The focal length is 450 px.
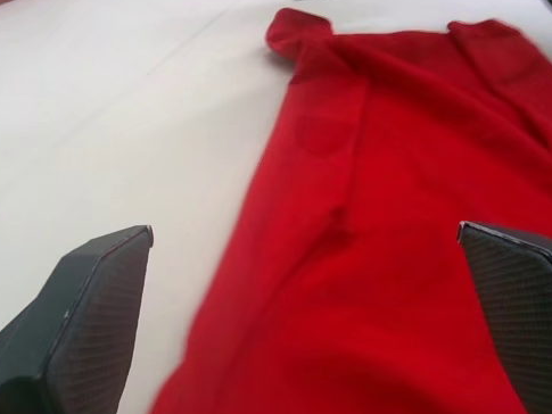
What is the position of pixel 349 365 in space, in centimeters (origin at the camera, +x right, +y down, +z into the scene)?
(2.6, 5.7, 16.1)

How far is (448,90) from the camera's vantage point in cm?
28.9

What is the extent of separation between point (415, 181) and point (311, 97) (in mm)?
98

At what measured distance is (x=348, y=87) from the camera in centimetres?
30.9

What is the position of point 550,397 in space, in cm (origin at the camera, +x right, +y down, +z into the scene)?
(4.3, 3.0, 7.2)

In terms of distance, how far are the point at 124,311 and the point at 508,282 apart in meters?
0.07

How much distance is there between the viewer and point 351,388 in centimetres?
15.6

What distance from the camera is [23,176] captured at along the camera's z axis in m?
0.26

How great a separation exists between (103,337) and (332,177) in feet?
0.59

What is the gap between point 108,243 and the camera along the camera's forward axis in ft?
0.27

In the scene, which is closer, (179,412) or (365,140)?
(179,412)

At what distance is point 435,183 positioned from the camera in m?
0.24

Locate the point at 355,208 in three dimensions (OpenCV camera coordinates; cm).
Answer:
(3.9, 0.1, 22.5)

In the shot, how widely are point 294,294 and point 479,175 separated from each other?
133 mm

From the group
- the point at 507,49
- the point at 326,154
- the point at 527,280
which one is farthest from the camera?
the point at 507,49

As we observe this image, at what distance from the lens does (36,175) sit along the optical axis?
0.26 meters

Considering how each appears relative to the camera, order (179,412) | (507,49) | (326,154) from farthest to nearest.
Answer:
1. (507,49)
2. (326,154)
3. (179,412)

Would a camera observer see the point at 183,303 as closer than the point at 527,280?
No

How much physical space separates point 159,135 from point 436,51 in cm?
22.2

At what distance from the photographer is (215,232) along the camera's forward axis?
0.742ft

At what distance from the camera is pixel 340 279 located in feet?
0.63

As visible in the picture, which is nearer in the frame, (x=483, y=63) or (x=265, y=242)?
(x=265, y=242)

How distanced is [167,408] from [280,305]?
0.188ft
